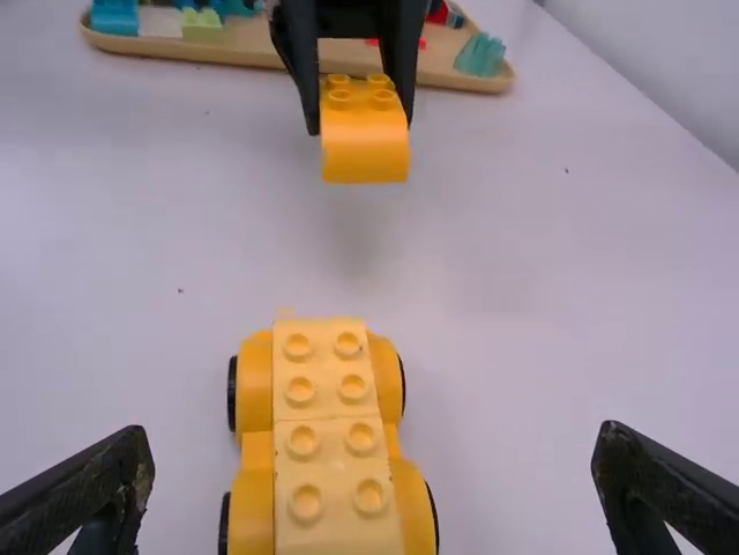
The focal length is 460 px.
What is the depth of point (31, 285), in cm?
19.3
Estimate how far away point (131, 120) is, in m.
0.294
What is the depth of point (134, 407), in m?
0.164
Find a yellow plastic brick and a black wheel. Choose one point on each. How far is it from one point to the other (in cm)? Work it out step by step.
Yellow plastic brick: at (365, 145), depth ≈ 16.3 cm
Black wheel: at (232, 363), depth ≈ 15.2 cm
Difference across the image ≈ 8.9 cm
Depth difference = 16.3 − 15.2 = 1.1 cm
Total distance = √(difference across the image² + depth difference²) = √(8.9² + 1.1²) = 9.0 cm
